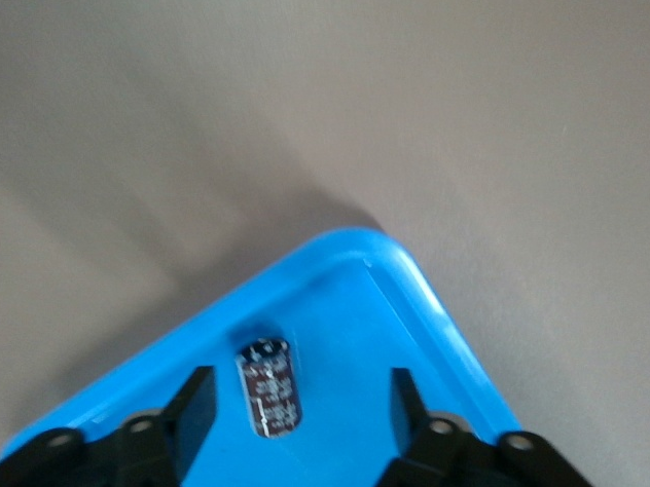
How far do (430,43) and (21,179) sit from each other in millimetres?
222

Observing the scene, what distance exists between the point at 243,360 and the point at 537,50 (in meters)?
0.218

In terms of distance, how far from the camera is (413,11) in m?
0.193

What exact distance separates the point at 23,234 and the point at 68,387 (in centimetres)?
9.5

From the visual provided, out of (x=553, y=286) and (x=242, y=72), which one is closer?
(x=242, y=72)

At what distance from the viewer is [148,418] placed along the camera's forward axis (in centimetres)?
11.3

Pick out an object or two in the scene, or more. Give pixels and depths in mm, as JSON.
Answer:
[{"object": "dark capacitor", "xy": [268, 389], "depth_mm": 207}, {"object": "tray", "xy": [427, 294], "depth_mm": 195}]

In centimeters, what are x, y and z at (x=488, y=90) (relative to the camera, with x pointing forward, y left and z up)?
(20.1, -8.3, 7.8)

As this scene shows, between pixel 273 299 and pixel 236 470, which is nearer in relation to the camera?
pixel 273 299

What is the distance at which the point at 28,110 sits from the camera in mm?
201

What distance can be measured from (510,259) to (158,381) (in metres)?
0.216

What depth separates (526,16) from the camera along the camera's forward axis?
0.193 meters

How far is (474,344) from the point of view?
0.234 m

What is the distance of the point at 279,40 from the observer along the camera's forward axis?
195 mm

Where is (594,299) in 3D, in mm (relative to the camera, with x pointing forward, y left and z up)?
(228, -157, -33)

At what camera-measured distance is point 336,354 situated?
0.235 m

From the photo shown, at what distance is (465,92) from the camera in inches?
7.93
